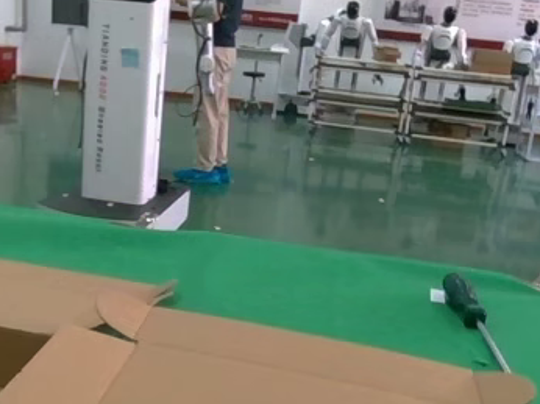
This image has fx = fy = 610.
Query: The spot at <439, 242> and the spot at <102, 41>: which of them is farther from the lens? Answer in a sentence.
Result: My answer is the spot at <439, 242>.
Query: What is the depth value of the spot at <144, 75>? No need to be exact. Answer in a sentence.
Result: It's 2.4 meters away.
Query: Report the depth value at the spot at <195, 361>. No need to be exact. Tell me briefly.
Result: About 0.4 meters from the camera.
Query: What's the distance to the spot at <408, 295> from the camera position? No need to be exact. Answer in a sentence.
Result: The spot at <408, 295> sits about 0.7 meters away.
